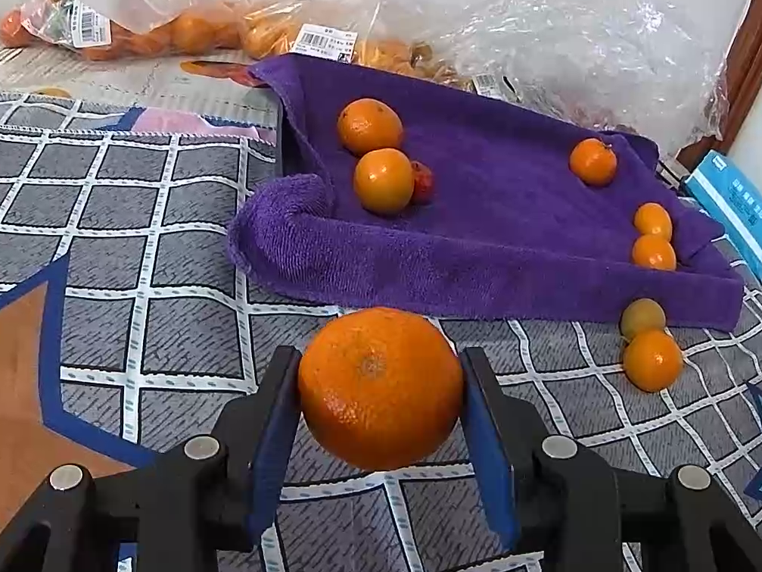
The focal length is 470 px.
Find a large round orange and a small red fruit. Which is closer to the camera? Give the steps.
Large round orange: pixel (380, 376), depth ≈ 9.5 cm
Small red fruit: pixel (422, 177), depth ≈ 26.1 cm
Depths: 9.5 < 26.1
Answer: large round orange
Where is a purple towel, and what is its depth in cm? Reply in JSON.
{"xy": [565, 259], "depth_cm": 21.0}
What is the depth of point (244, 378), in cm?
15.2
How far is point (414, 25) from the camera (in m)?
0.412
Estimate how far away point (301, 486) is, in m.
0.128
